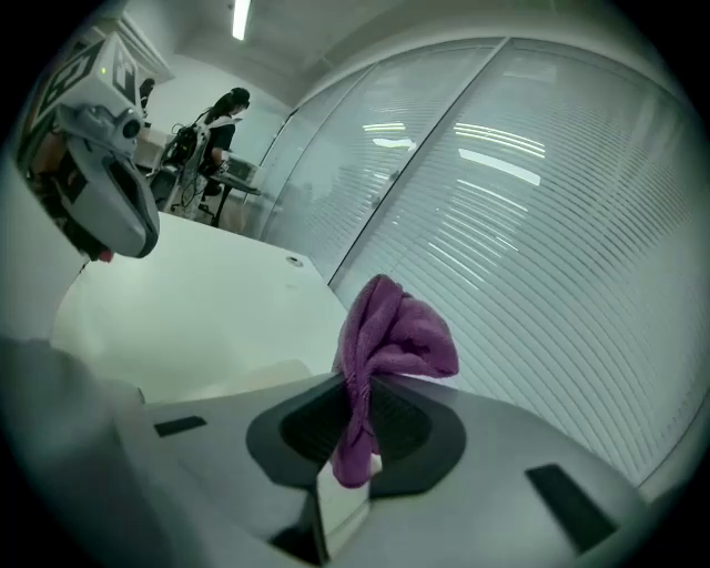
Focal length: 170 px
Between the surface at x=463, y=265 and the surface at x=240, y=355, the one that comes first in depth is the surface at x=240, y=355.
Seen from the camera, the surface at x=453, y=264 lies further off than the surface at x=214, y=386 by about 19.6 centimeters.
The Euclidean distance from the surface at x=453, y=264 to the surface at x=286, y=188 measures 132.7 centimeters.
